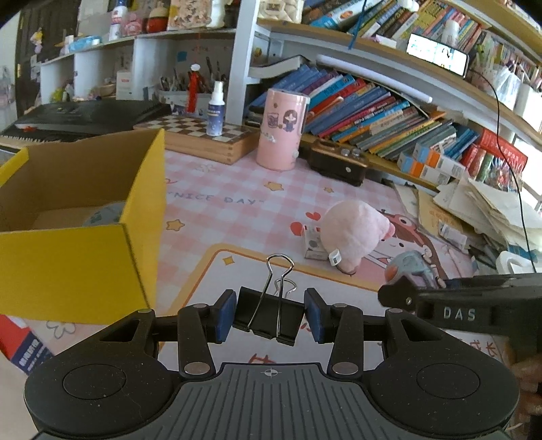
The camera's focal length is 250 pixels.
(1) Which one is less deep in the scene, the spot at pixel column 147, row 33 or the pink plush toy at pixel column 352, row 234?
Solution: The closer one is the pink plush toy at pixel column 352, row 234.
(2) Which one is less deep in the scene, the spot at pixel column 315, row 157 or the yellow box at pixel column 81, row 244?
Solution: The closer one is the yellow box at pixel column 81, row 244.
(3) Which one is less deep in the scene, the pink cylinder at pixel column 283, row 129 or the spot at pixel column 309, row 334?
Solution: The closer one is the spot at pixel column 309, row 334.
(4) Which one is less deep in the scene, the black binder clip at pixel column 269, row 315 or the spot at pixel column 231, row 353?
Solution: The closer one is the black binder clip at pixel column 269, row 315.
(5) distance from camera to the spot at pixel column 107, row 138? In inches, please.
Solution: It's roughly 10.6 inches from the lens.
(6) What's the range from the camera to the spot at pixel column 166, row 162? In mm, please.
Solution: 470 millimeters, roughly.
